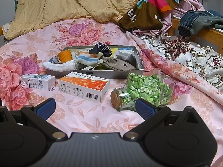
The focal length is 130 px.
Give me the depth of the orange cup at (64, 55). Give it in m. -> approx. 0.428 meters
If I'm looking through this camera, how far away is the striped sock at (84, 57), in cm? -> approx. 42.9 centimeters
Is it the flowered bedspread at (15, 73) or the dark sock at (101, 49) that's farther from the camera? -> the dark sock
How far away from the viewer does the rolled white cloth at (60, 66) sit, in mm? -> approx. 401 millimeters
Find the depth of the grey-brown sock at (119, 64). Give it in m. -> approx. 0.392 meters
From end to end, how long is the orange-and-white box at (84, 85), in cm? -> approx. 13.7 centimeters
